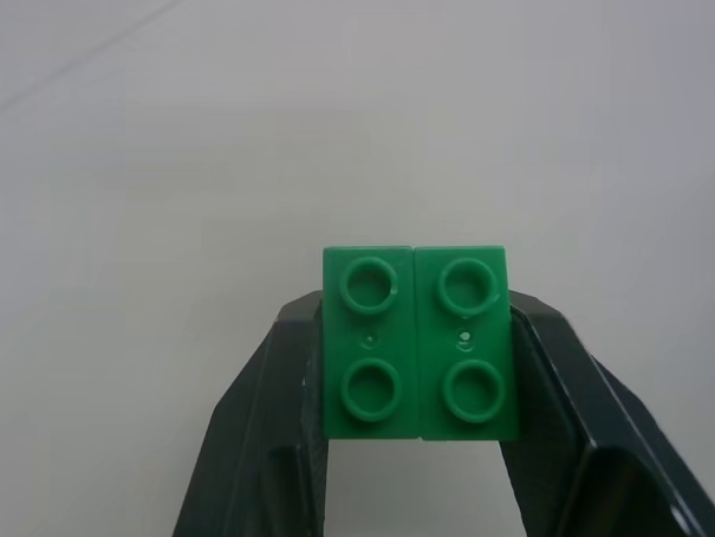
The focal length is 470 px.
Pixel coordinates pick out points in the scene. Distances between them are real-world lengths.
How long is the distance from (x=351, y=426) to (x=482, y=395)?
22 mm

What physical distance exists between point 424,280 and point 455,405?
2.1 cm

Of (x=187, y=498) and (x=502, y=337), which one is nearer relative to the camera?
(x=187, y=498)

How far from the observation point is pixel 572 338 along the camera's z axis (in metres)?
0.072

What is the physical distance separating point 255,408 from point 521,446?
0.141 feet

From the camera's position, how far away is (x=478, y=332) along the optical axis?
0.078 m

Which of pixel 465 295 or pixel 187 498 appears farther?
pixel 465 295

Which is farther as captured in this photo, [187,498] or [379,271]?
[379,271]

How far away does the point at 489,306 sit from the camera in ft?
0.260

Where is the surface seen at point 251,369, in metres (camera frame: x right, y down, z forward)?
(-0.016, 0.015, 0.070)

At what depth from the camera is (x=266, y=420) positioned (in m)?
0.062

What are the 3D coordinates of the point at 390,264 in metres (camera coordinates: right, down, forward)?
(0.006, -0.001, 0.082)

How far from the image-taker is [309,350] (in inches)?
2.81

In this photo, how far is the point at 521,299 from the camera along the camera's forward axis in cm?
8.5

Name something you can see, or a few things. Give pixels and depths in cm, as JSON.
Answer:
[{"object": "green cube", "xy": [422, 341], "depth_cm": 7.9}]

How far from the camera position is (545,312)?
7.8 centimetres

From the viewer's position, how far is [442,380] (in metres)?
0.076
